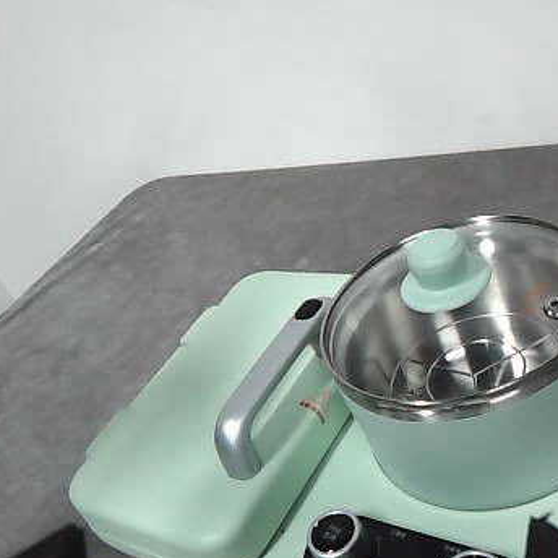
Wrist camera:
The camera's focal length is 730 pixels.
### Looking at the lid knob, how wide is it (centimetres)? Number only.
4.4

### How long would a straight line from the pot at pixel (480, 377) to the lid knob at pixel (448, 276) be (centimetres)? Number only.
5.8

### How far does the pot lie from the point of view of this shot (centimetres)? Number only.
39.5

